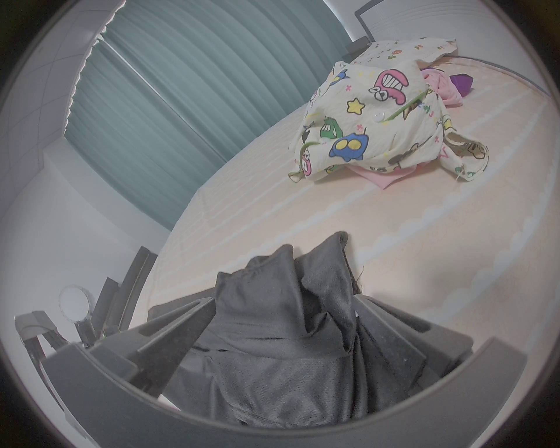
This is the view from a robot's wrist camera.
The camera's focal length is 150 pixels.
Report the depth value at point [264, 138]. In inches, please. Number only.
32.7
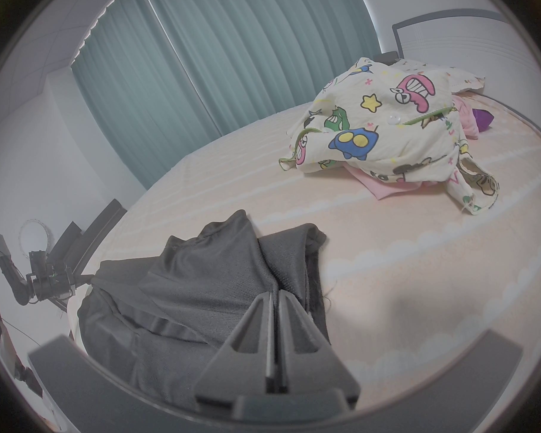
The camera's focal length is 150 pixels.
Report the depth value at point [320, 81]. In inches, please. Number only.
40.0
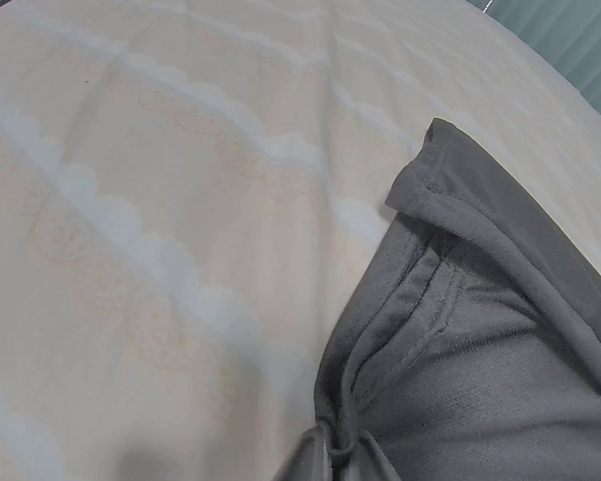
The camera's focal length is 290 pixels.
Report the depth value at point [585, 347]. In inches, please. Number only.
3.9
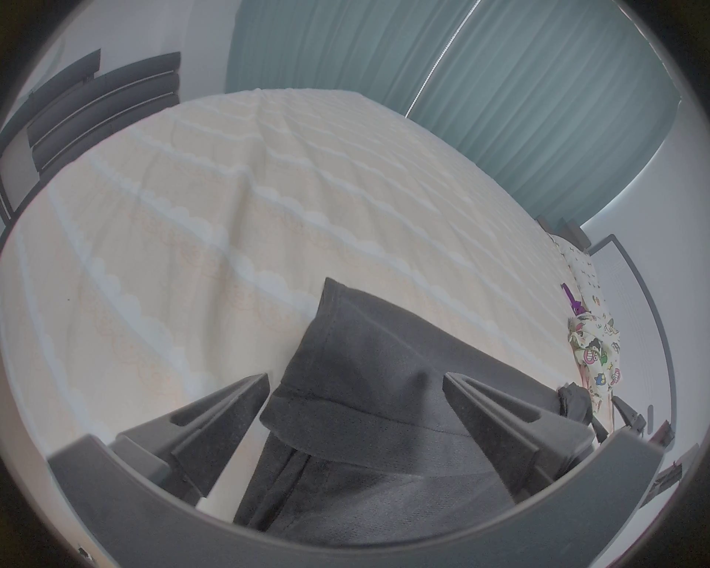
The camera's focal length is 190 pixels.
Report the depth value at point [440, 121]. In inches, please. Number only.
37.7
